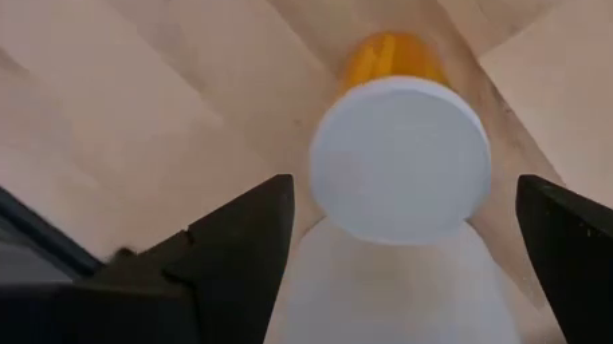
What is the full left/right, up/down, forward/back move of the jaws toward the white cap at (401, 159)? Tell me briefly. It's 0.1 in to the left, 0.6 in up and 0.5 in back.
